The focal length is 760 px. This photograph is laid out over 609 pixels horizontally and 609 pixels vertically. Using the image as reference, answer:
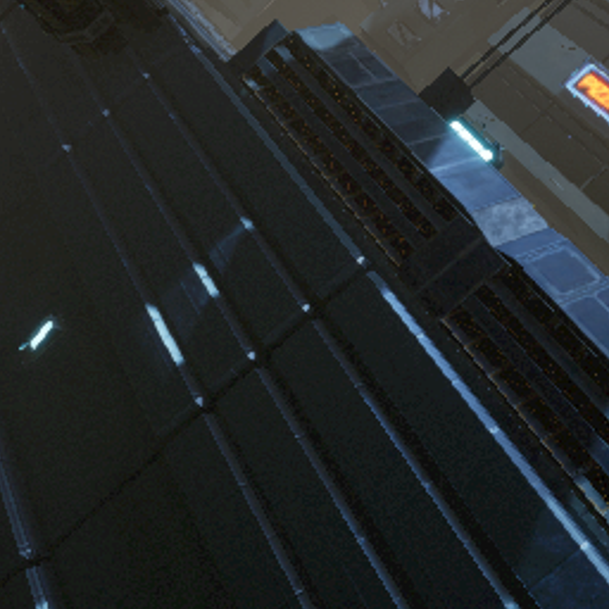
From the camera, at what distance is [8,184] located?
14567 mm

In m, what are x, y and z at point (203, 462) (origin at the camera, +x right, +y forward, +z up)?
(-1.20, 9.85, -1.99)

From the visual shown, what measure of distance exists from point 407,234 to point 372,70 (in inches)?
137

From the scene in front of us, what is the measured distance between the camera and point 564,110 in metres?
20.4

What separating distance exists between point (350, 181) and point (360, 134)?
72 centimetres

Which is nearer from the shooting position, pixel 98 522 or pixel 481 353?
pixel 481 353

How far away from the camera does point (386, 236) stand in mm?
10319

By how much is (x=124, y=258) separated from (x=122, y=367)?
5.67 feet

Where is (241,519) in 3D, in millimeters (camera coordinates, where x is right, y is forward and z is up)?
(-686, 9262, -2556)

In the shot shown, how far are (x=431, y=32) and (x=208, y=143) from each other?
53.1ft

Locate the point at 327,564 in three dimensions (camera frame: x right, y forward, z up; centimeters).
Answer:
(30, 850, -288)

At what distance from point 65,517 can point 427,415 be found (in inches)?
215

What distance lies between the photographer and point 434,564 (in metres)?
7.89

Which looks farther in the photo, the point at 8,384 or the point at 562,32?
the point at 562,32

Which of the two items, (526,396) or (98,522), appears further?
(98,522)

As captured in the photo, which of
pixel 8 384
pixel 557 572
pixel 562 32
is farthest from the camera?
pixel 562 32

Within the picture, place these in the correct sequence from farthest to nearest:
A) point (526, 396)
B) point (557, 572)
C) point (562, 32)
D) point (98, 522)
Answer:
1. point (562, 32)
2. point (98, 522)
3. point (526, 396)
4. point (557, 572)

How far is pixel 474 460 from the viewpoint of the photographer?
8061 mm

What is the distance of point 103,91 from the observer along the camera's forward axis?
14.0 m

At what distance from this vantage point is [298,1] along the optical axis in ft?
125

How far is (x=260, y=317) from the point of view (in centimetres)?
1025

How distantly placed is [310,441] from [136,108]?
6931 millimetres

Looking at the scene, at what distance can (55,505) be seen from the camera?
11111mm
